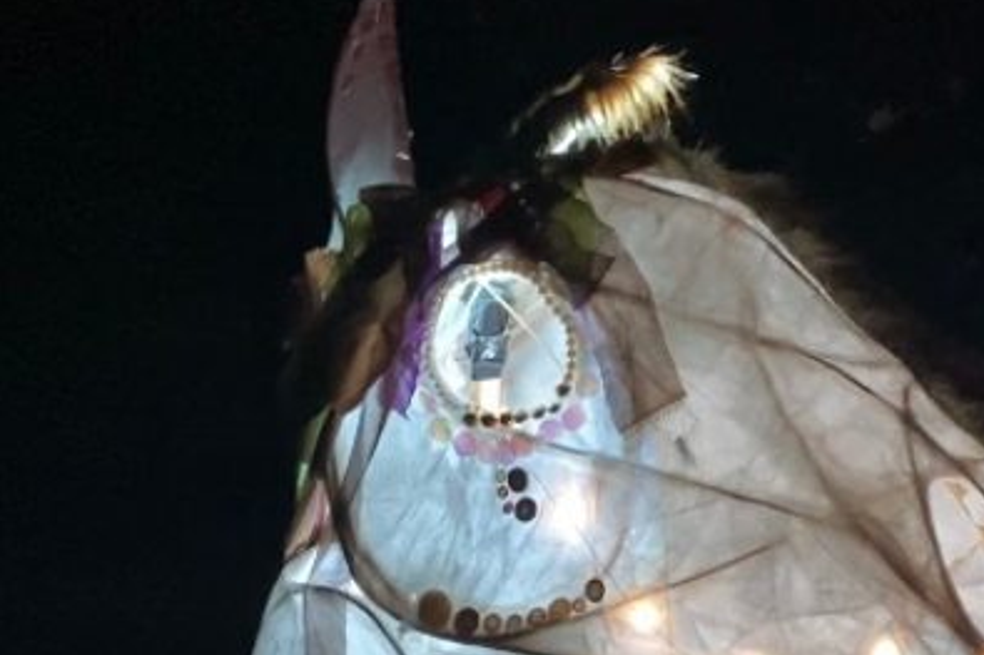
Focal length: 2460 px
how far away is the oval eye ornament at (501, 342) from the camera in this shot
a: 2.5 m b: 3.9 m c: 1.6 m
c: 1.6 m
How wide do my fingers need to spread to hold the oval eye ornament at (501, 342)?
0.1 m.
